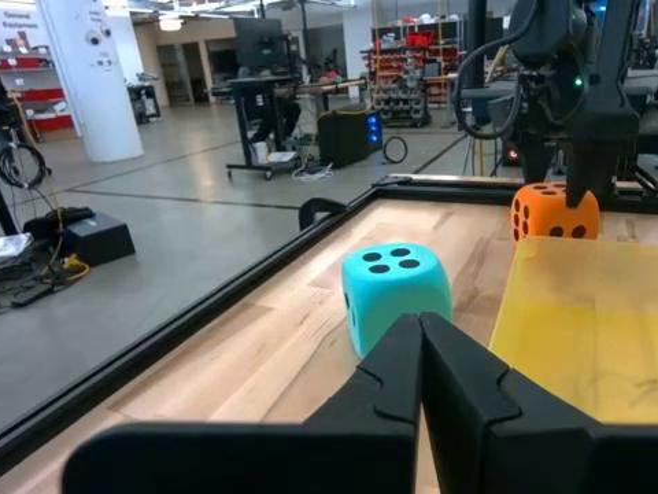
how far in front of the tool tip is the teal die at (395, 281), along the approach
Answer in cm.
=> 22.0 centimeters from the fingertips.
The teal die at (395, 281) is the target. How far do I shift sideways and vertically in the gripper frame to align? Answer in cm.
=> The in-plane displacement from the gripper axis to the teal die at (395, 281) amounts to 0.1 centimeters to the right and 8.5 centimeters down.
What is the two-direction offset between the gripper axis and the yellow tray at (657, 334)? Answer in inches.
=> The gripper should go 9.1 inches to the right and 5.7 inches down.
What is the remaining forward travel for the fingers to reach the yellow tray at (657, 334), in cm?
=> Close to 24.2 centimeters.
